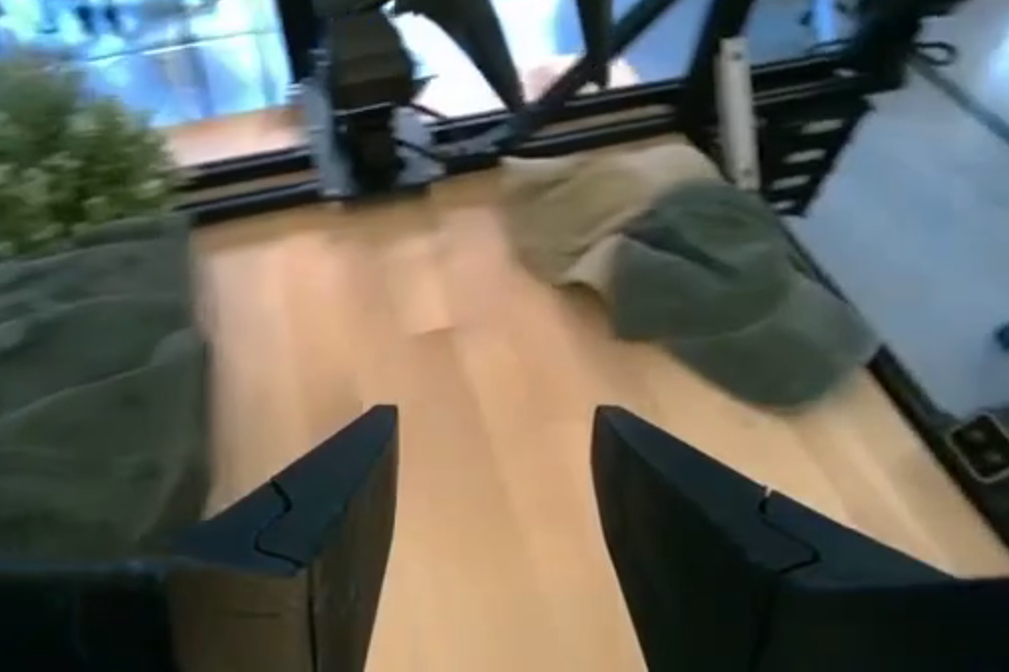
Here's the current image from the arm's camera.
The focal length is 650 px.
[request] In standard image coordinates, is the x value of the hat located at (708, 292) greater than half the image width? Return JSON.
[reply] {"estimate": "yes"}
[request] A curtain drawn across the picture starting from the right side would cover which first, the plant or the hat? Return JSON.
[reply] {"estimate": "the hat"}
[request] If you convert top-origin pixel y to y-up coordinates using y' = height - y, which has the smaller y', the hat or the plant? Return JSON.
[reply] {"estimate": "the hat"}
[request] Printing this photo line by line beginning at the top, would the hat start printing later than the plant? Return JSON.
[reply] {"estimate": "yes"}
